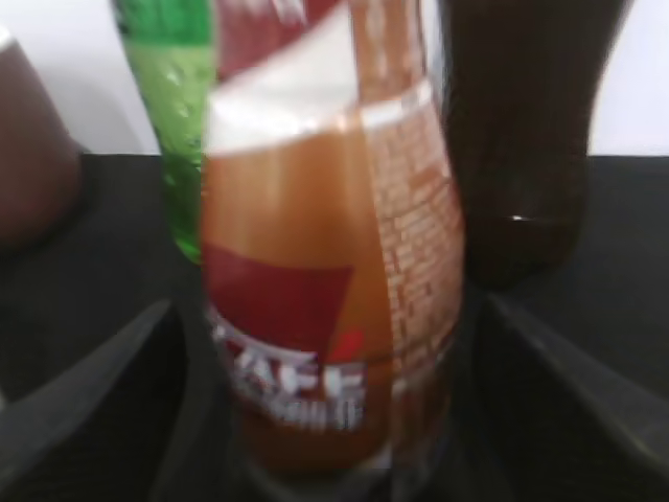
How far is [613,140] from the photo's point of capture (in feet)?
0.841

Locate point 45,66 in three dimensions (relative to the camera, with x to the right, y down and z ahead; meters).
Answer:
(-0.157, -0.089, 0.280)

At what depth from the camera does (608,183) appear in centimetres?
24.3

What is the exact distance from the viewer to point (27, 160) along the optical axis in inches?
8.96

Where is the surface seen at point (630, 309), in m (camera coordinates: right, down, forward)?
(0.105, 0.028, 0.185)

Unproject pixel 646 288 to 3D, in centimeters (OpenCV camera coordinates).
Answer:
(11.5, 2.1, 19.2)

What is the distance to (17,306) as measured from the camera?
210 mm

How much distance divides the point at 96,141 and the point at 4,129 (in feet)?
0.296

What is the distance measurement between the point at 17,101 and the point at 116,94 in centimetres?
7.2

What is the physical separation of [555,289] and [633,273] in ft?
0.101

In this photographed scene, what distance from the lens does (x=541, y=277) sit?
0.202 meters

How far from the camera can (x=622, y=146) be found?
0.259 meters

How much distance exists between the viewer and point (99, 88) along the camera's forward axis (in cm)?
28.7

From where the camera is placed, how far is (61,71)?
0.281 m

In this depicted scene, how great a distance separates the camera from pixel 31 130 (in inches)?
9.02

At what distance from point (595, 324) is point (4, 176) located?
241 millimetres
